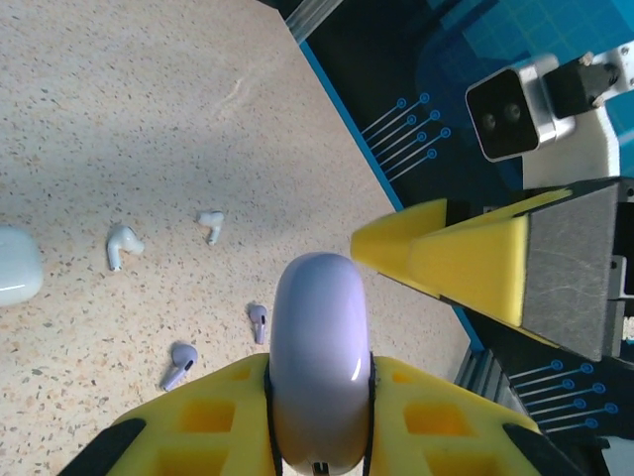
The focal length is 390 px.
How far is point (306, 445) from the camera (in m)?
0.070
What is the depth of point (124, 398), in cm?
23.0
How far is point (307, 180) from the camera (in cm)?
51.0
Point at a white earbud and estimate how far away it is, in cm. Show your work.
Position in the image: (122, 238)
Endpoints: (108, 255), (134, 233)
Size in pixels = sqrt((134 - 108)^2 + (255 - 233)^2) = 34 px
Real size: about 2.2 cm
Depth = focal length * real size / size in pixels = 390 * 2.2 / 34 = 25.2 cm
